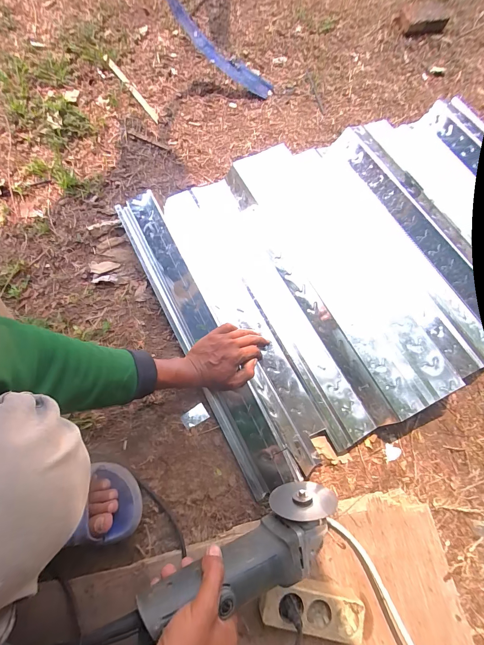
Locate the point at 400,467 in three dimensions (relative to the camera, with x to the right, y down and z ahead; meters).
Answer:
(0.299, 0.274, 0.563)

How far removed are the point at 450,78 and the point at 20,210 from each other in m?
1.327

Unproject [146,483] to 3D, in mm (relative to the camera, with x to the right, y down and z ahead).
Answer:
(-165, 277, 514)

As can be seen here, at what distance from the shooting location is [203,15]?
94.6 centimetres

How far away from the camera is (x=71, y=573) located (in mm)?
469

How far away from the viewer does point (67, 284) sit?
0.634 m

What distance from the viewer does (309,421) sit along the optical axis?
1.843 feet

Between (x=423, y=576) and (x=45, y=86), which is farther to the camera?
(x=45, y=86)

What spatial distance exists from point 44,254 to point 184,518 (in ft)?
2.005

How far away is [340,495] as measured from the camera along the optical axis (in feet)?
1.769

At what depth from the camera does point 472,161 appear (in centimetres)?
82.7

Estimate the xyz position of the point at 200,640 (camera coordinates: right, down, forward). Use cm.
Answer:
(-4.0, 30.9, 28.9)

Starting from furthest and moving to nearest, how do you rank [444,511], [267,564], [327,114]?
1. [327,114]
2. [444,511]
3. [267,564]

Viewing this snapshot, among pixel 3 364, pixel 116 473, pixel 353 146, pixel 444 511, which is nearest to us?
pixel 3 364

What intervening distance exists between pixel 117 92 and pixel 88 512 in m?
1.006

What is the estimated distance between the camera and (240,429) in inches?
21.46

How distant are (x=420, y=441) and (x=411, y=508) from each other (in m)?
0.121

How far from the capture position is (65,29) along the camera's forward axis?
87.3 centimetres

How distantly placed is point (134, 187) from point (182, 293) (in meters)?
0.346

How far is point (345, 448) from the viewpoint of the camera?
543 millimetres

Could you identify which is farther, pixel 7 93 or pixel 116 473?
pixel 7 93

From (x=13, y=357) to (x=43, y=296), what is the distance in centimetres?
41.0
